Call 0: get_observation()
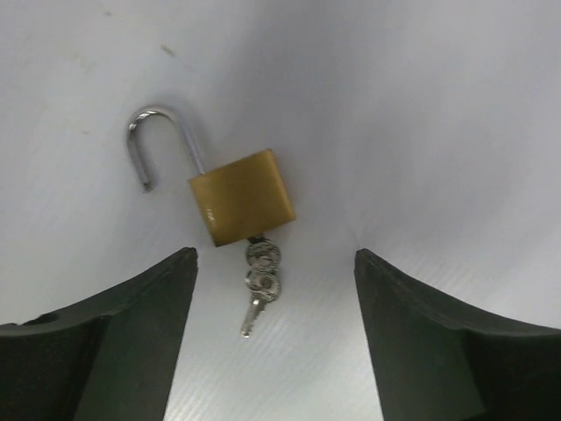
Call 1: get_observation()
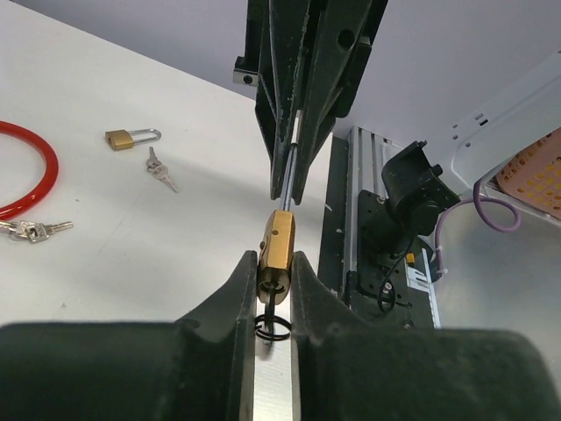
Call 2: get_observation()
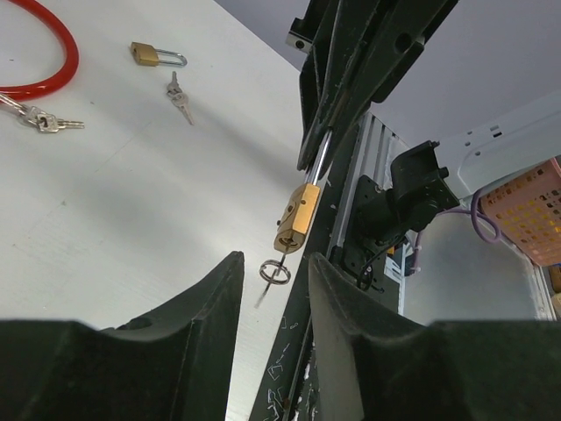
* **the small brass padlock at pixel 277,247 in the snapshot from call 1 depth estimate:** 126 millimeters
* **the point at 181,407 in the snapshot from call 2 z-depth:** 66 millimeters
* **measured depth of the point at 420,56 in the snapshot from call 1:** 611 millimeters
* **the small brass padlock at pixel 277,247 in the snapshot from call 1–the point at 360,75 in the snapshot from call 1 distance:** 131 millimeters
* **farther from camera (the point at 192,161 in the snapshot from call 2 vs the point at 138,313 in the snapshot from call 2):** The point at 192,161 in the snapshot from call 2
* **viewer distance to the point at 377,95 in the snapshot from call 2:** 227 millimeters
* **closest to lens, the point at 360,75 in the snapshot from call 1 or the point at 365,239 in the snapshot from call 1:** The point at 360,75 in the snapshot from call 1
